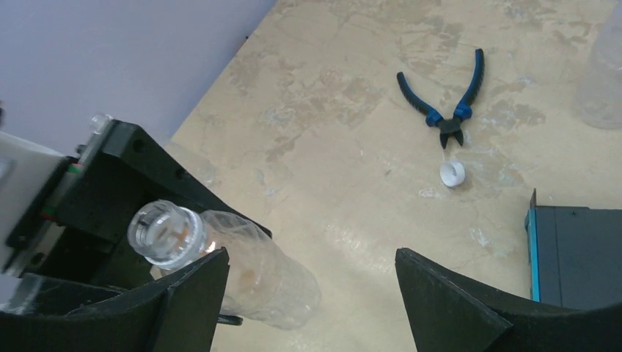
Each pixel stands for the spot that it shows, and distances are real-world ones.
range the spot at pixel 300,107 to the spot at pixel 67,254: 43.8 cm
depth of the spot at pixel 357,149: 47.5 cm
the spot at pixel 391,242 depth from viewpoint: 40.0 cm
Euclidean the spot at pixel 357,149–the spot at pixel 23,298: 39.9 cm
